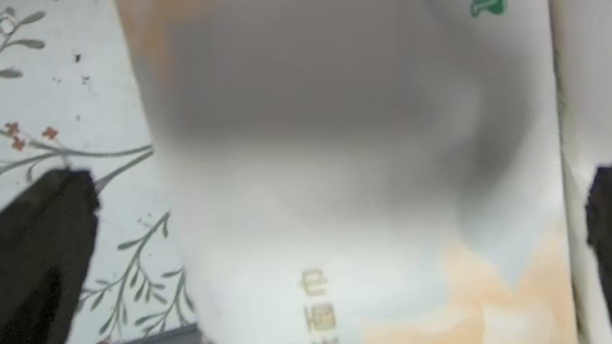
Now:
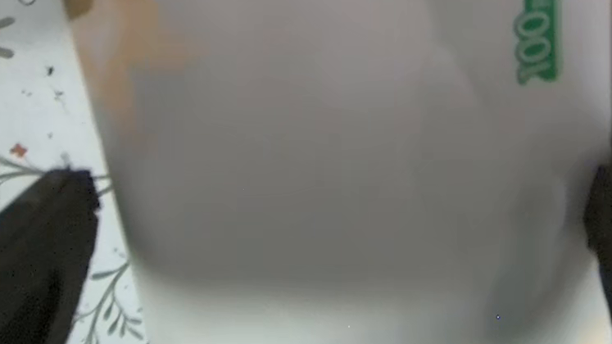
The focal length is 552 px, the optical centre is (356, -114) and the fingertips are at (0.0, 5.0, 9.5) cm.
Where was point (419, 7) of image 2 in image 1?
out of view
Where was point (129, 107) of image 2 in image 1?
[166, 56]
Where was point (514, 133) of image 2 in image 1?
[477, 55]
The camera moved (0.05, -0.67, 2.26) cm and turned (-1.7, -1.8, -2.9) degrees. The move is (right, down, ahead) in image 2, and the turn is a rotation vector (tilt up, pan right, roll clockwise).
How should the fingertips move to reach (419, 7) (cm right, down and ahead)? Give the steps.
Same point in image 1: out of view, so can't triangulate
Depth by eye ≈ 8.0 cm
Right of the camera = (x - centre x) × depth / focal length = (419 - 356) × 8.0 / 552 = 0.9 cm
Down from the camera = (y - centre y) × depth / focal length = (7 - (-114)) × 8.0 / 552 = 1.8 cm
From the fingertips = (right, down, depth) - fingertips = (0.9, 1.8, 8.0) - (0.0, 5.0, 9.5) = (0.9, -3.2, -1.5) cm
Would the fingertips close on that exact spot? no
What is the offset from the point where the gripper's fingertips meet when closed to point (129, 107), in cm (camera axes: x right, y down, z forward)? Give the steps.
Same point in image 1: (166, 56)
Lens distortion: small
Corrected for the turn = (166, 56) rotated by (1.7, 1.8, 2.9) degrees = (179, 27)
Shift in y = 27 - 107 = -80 px
Pixels from centre = 27 - (-114) = 141 px
Depth = (focal length × move down - pixels from centre × move ahead) / shift = (552 × (-0.67) - 141 × 2.26) / (-80) = (-369.84 - 318.66) / (-80) = -688.5 / (-80) = 8.6 cm
Right of the camera ≈ -3.5 cm
Down from the camera ≈ 3.2 cm
From the fingertips = (right, down, depth) - fingertips = (-3.5, 3.2, 8.6) - (0.0, 5.0, 9.5) = (-3.5, -1.8, -0.9) cm
Would the fingertips close on that exact spot? no
